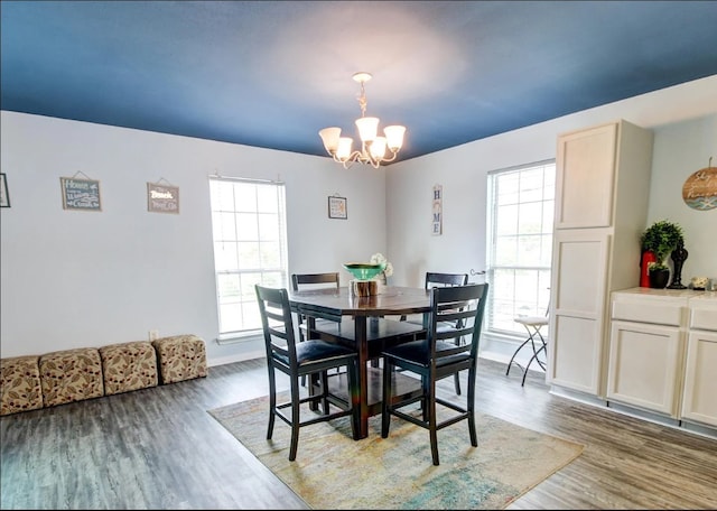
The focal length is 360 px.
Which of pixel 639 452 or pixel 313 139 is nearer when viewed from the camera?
pixel 639 452

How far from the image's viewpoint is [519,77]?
235cm

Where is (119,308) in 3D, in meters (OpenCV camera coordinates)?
(-2.06, 0.46, 3.08)

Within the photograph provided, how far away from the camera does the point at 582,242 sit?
8.70 ft

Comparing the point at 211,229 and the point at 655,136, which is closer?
the point at 655,136

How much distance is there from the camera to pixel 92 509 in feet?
5.10

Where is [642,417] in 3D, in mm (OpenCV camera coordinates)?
(1940, 1106, 2447)

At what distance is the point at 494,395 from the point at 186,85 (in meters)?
3.18

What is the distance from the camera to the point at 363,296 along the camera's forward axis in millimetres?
2482

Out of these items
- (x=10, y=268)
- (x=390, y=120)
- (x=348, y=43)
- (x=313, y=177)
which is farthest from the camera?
(x=313, y=177)

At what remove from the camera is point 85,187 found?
2.76m

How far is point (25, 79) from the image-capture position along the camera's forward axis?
1848 millimetres

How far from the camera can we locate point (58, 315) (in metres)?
2.70

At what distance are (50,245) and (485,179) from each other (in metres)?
3.79

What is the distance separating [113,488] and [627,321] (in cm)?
319

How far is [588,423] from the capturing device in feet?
7.88

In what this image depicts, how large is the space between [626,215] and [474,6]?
1894 mm

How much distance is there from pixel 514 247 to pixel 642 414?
1667mm

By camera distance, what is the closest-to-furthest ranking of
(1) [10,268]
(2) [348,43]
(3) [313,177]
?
(2) [348,43], (1) [10,268], (3) [313,177]

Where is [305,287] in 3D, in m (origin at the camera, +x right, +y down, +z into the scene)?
(-0.61, 0.37, 4.14)

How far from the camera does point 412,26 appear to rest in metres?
1.75

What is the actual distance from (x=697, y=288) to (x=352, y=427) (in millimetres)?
2526

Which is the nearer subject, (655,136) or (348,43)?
(348,43)
